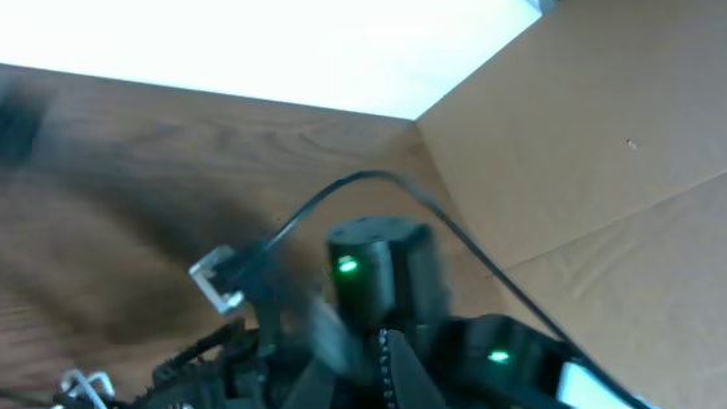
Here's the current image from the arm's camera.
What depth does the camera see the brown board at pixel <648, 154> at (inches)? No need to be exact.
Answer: 28 inches
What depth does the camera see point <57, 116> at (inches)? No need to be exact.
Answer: 18 inches
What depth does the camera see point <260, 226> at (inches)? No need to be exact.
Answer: 22 inches
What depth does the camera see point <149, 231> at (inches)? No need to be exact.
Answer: 18 inches
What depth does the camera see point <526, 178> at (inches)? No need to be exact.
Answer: 34 inches
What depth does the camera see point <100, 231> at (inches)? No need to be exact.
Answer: 17 inches
